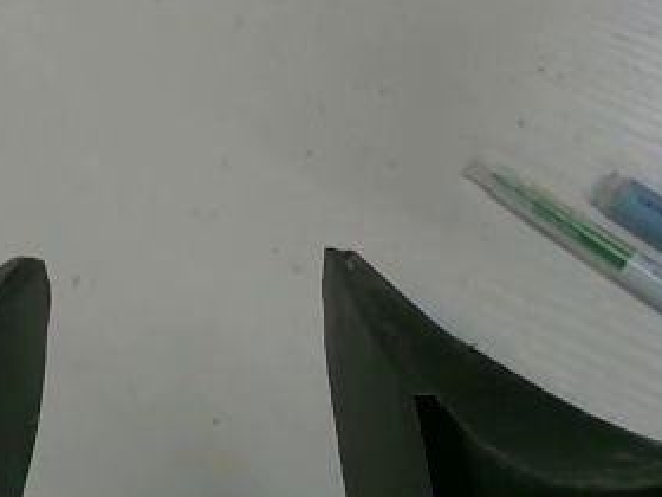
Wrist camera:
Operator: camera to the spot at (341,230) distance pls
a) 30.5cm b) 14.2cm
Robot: a)
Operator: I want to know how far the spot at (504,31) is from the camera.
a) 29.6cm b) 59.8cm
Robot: a)
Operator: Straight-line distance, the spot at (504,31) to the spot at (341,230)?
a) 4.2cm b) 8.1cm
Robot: b)
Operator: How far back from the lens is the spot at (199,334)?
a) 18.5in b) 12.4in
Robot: b)
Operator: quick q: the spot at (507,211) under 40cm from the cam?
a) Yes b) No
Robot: a)
